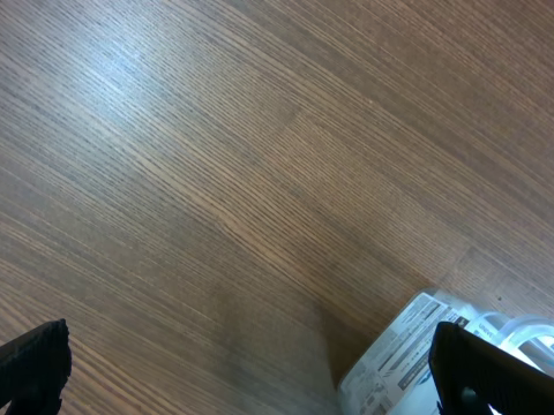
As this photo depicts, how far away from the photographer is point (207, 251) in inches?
10.13

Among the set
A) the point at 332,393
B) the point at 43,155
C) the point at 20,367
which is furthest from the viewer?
the point at 332,393

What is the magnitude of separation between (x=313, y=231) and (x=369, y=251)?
0.147 ft

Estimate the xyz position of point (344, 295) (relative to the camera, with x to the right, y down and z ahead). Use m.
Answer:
(0.048, 0.064, 0.275)

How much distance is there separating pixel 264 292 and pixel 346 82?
158 millimetres

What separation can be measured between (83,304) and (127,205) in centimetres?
7.5

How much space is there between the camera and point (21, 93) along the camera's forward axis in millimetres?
232

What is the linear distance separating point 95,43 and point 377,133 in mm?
200

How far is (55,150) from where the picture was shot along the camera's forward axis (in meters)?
0.237

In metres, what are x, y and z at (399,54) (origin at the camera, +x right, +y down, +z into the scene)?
(0.086, -0.107, 0.268)

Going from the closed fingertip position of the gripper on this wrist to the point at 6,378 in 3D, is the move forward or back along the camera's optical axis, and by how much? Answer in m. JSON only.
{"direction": "back", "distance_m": 0.026}

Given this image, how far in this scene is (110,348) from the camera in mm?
252

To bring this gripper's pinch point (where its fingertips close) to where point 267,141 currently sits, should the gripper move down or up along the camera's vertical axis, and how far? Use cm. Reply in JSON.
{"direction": "up", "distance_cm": 8.0}

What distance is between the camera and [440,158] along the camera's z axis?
0.912 feet

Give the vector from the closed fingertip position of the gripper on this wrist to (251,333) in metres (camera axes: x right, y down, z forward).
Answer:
(-0.012, 0.056, 0.171)

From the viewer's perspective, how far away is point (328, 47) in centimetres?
26.0

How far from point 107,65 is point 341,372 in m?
0.271

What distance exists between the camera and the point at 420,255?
28.1 cm

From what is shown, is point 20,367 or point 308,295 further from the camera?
point 308,295

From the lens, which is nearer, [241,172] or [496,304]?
[241,172]

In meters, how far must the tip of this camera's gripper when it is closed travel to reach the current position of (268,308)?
0.176

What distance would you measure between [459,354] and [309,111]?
0.666ft

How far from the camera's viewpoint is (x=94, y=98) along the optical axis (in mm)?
239

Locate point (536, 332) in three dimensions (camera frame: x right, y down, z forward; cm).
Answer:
(19.9, 9.7, 29.9)

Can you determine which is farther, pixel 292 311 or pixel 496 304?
pixel 496 304

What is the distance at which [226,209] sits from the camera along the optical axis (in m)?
0.257

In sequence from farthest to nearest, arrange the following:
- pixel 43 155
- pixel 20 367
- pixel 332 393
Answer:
pixel 332 393
pixel 43 155
pixel 20 367
